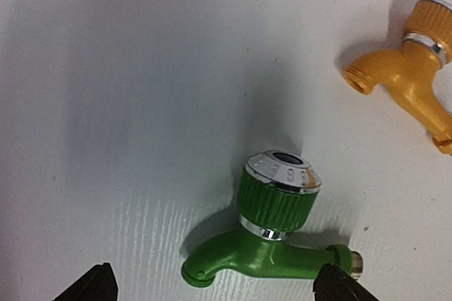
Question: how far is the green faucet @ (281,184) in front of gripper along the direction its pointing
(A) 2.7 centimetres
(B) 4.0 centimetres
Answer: B

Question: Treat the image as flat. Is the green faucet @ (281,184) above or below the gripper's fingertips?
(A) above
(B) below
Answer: A

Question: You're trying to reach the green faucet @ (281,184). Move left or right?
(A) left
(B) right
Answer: B

